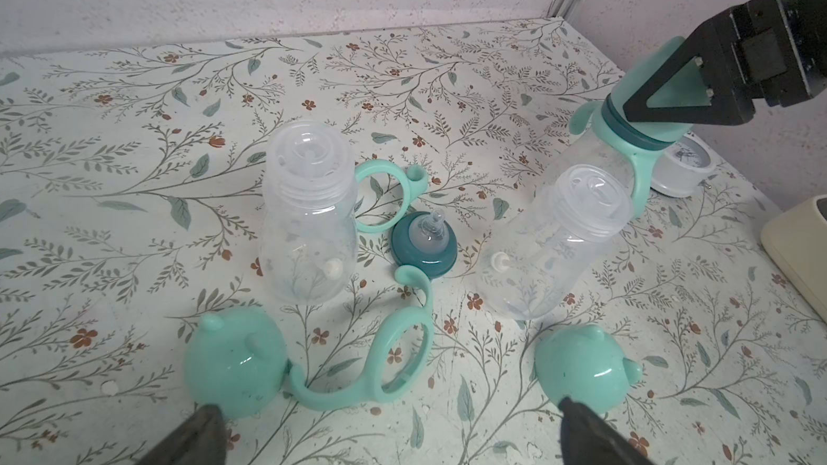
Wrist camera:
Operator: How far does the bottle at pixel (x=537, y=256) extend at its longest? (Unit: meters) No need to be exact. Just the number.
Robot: 0.14
